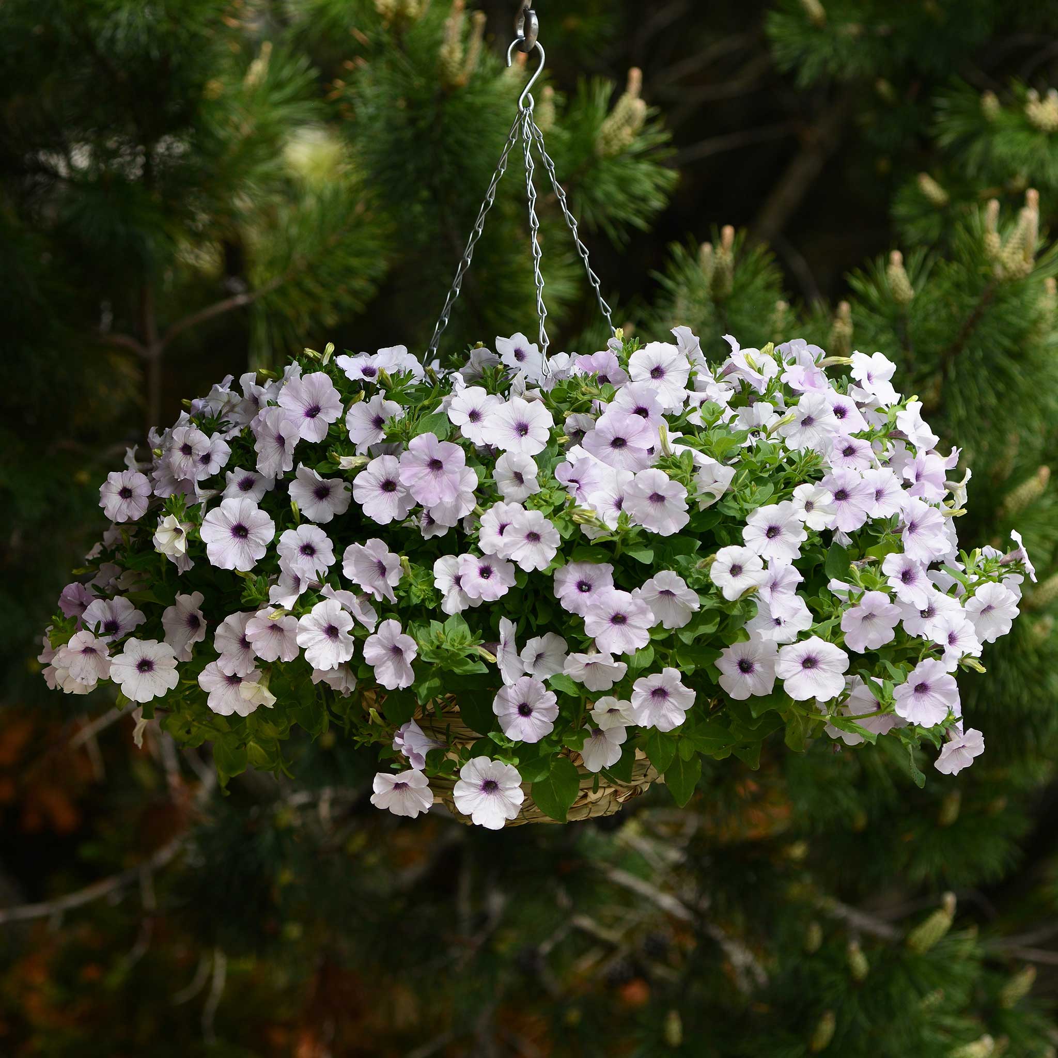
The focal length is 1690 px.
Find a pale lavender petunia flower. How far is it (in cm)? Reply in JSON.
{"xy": [236, 534], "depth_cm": 121.9}
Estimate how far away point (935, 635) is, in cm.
119.8
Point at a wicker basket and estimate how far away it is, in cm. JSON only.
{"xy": [590, 782], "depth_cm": 130.0}
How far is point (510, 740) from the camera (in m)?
1.186
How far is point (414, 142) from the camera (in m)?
1.837
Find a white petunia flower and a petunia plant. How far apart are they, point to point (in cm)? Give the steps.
White petunia flower: at (489, 792), depth ≈ 118.5 cm
Petunia plant: at (544, 571), depth ≈ 118.8 cm
Gap across the image ≈ 15.9 cm
Depth gap = 118.8 − 118.5 = 0.3 cm
Straight-line distance = √(gap across the image² + depth gap²) = √(15.9² + 0.3²) = 15.9 cm
